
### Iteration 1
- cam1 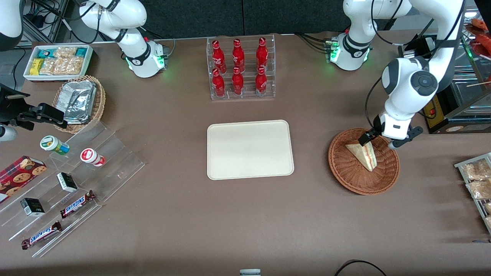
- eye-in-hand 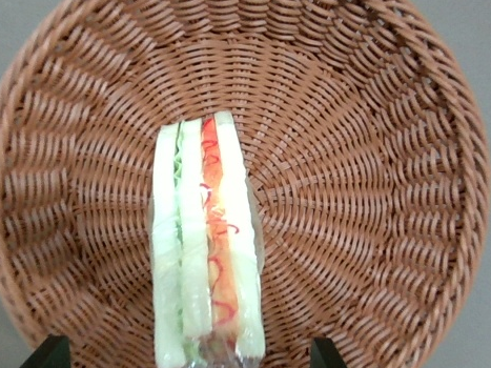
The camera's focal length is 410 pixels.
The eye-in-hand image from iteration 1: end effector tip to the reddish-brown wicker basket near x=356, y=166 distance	169 mm.

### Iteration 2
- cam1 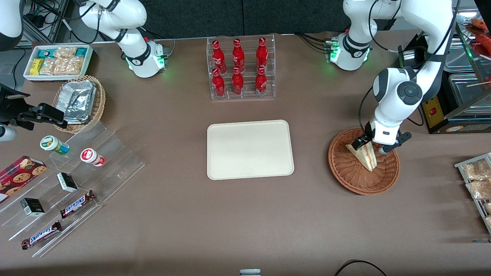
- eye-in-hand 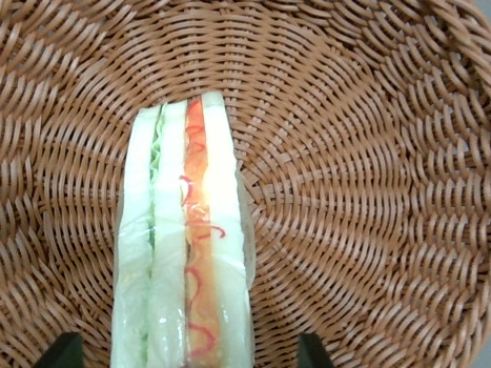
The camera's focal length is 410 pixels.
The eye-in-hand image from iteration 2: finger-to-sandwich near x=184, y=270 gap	37 mm.
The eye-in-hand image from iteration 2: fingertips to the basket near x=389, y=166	Right by 107 mm, up by 67 mm and forward by 79 mm.
